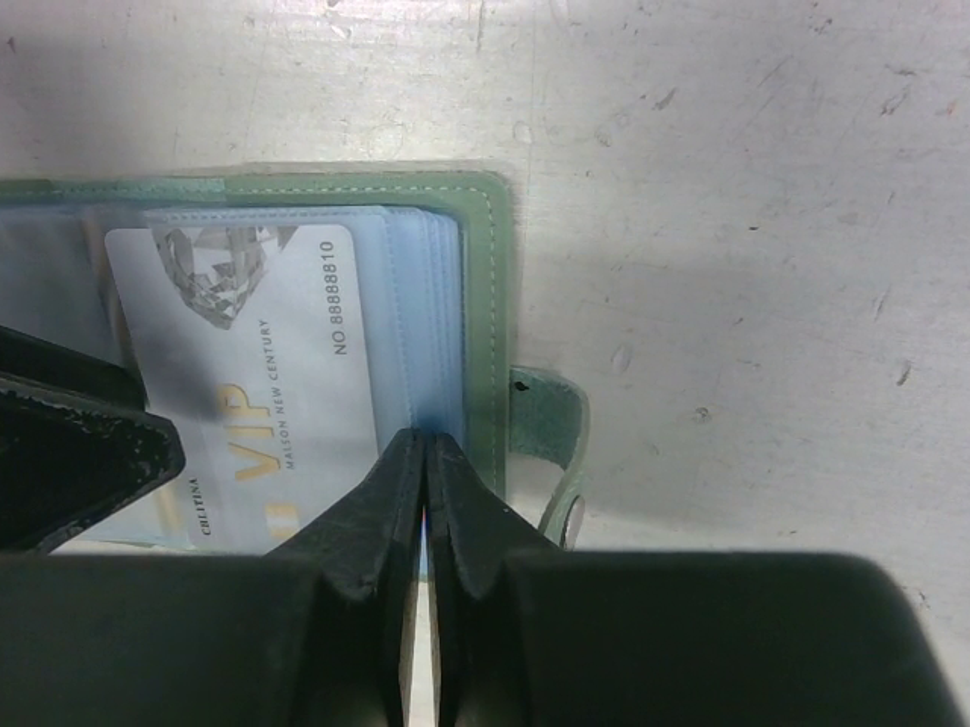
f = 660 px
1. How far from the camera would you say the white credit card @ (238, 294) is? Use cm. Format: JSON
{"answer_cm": 13.8}
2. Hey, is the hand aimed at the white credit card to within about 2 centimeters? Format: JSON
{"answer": false}
